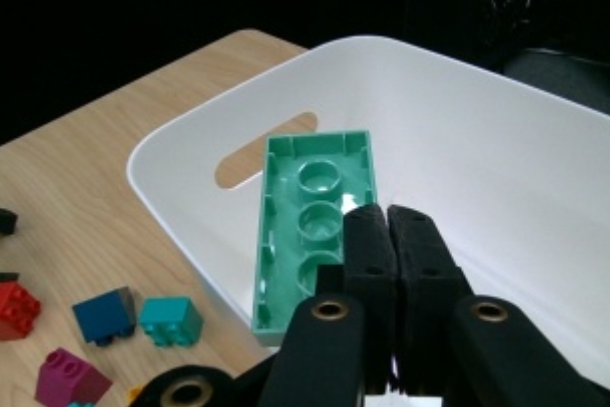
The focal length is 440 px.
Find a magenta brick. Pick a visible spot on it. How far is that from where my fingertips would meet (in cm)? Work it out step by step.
Where the fingertips would meet: pixel (382, 253), depth ≈ 11.2 cm
Magenta brick: pixel (73, 383), depth ≈ 26.5 cm
Ahead = object depth - fingertip depth = 26.5 - 11.2 = 15.3 cm
Right of the fingertips ≈ -17.7 cm
Down from the fingertips ≈ 8.9 cm
Straight-line distance = √(ahead² + right² + down²) = √(15.3² + (-17.7)² + 8.9²) = 25.0 cm
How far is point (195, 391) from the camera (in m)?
0.057
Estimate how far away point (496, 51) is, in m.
1.613
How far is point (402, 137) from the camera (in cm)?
31.3
